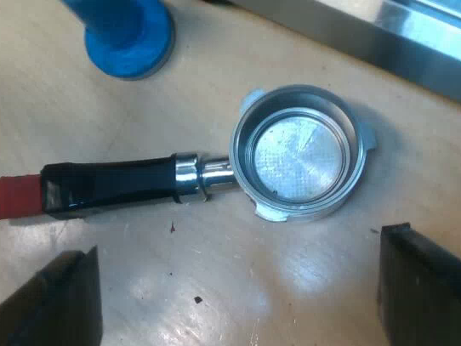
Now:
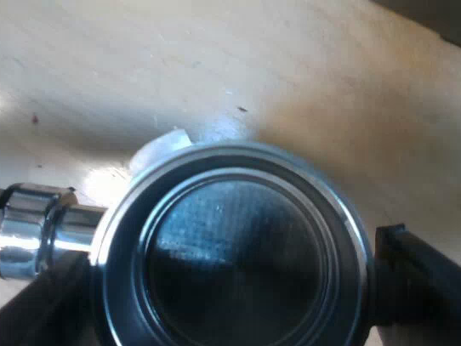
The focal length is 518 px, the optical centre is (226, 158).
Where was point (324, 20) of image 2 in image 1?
[455, 148]
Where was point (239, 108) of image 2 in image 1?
[368, 227]
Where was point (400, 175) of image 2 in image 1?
out of view
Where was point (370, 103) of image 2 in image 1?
out of view
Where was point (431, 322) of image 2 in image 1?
on the gripper
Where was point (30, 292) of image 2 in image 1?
on the gripper
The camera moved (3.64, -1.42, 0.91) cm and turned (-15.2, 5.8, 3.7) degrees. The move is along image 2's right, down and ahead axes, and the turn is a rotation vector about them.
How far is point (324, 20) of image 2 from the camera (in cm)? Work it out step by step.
Same point in image 1: (455, 148)
Lens distortion: small
Without the rotation = (455, 148) rotated by (15.2, -5.8, -3.7) degrees = (398, -4)
Parallax in x = 398 − 324 = 74 px
Pixels from centre = 398 − 226 = 172 px
Depth = (focal length × move right − pixels from centre × move ahead) / parallax = (518 × 3.64 − 172 × 0.91) / 74 = (1885.52 − 156.52) / 74 = 1729 / 74 = 23.4 cm
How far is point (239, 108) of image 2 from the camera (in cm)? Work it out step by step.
Same point in image 1: (368, 227)
Lens distortion: small
Without the rotation = (368, 227) rotated by (15.2, -5.8, -3.7) degrees = (313, 81)
Parallax in x = 313 − 239 = 74 px
Pixels from centre = 313 − 226 = 87 px
Depth = (focal length × move right − pixels from centre × move ahead) / parallax = (518 × 3.64 − 87 × 0.91) / 74 = (1885.52 − 79.17) / 74 = 1806.35 / 74 = 24.4 cm
